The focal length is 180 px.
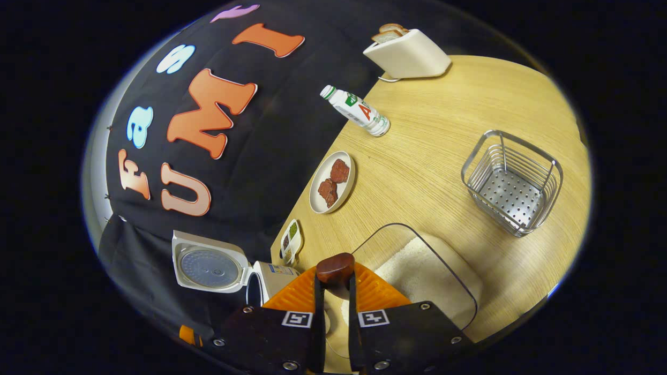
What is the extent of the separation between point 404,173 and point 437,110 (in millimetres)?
179

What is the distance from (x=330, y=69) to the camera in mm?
552

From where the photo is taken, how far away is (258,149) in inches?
25.78

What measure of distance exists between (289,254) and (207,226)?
59.4cm

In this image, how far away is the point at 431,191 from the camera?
25.2 cm

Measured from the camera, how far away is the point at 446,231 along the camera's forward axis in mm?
203

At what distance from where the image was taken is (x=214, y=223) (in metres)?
0.778

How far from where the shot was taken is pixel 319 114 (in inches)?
25.89

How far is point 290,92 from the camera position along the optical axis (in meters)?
0.568

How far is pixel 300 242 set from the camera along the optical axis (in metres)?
0.542

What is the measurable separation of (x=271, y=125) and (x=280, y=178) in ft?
0.921

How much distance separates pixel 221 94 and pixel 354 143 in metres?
0.566

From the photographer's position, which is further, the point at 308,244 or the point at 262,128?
the point at 262,128

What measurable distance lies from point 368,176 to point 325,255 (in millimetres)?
256

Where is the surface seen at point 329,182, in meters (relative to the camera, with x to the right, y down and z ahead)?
(-0.011, -0.017, 0.517)

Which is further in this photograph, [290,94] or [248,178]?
[248,178]

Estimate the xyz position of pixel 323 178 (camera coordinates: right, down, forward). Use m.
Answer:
(-0.032, -0.033, 0.572)

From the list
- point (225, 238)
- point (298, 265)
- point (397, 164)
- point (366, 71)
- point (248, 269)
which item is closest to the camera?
point (397, 164)

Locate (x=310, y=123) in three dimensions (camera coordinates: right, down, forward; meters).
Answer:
(-0.094, -0.303, 0.669)

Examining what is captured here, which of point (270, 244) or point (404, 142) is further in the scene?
point (270, 244)

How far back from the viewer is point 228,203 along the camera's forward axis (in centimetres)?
74.6

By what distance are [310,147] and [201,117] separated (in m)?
0.510

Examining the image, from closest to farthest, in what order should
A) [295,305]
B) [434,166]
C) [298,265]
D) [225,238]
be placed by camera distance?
1. [295,305]
2. [434,166]
3. [298,265]
4. [225,238]
